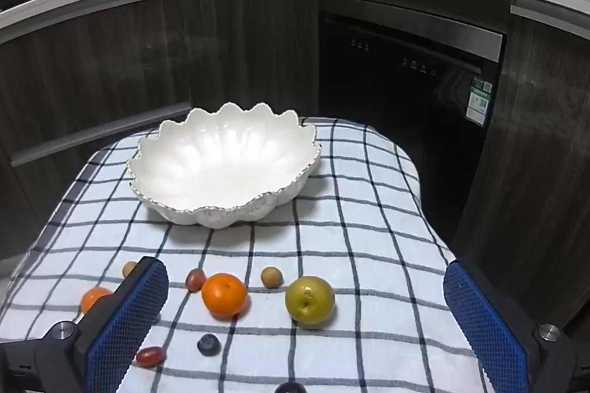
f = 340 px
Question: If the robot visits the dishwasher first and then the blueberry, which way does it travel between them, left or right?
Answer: left

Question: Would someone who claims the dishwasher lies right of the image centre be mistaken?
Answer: no

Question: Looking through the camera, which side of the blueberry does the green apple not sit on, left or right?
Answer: left

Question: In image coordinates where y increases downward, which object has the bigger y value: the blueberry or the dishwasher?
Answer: the blueberry

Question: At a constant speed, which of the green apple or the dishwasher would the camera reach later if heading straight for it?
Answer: the dishwasher

